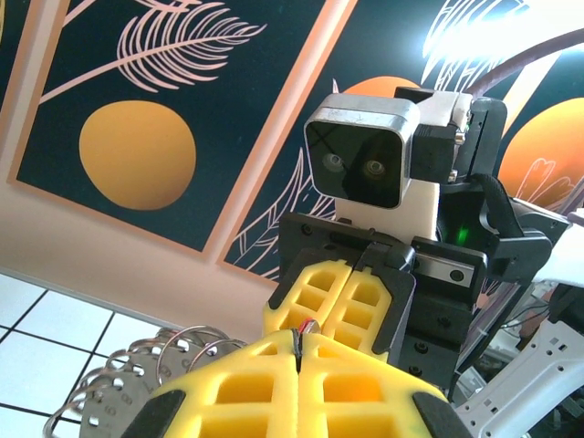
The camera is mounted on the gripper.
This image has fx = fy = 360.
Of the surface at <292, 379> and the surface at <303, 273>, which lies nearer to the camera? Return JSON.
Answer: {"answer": "surface at <292, 379>"}
